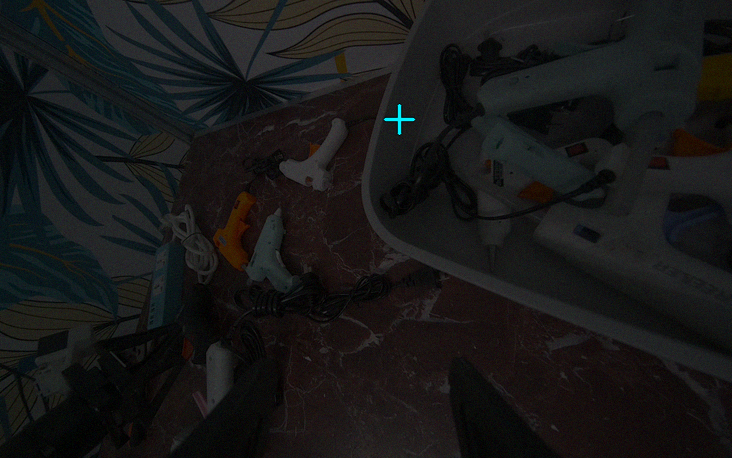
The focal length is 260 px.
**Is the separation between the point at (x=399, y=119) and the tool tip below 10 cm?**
nope

